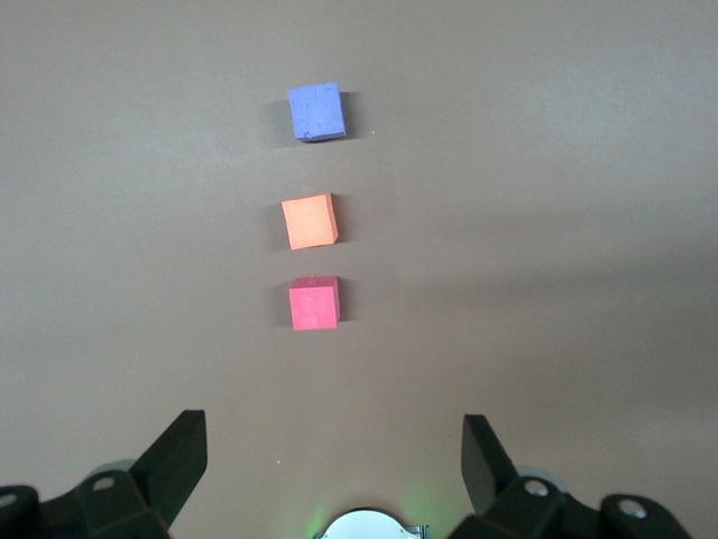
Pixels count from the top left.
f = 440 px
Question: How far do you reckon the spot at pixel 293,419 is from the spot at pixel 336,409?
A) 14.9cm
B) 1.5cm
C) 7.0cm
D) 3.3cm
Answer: C) 7.0cm

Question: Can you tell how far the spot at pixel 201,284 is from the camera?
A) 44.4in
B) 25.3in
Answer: B) 25.3in

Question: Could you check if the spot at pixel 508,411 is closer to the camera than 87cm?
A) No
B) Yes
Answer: B) Yes

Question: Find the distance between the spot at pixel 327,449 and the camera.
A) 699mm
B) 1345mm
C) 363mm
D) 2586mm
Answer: A) 699mm

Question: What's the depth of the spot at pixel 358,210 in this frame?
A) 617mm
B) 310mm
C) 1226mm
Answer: A) 617mm

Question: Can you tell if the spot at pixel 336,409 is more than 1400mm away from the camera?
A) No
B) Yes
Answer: A) No

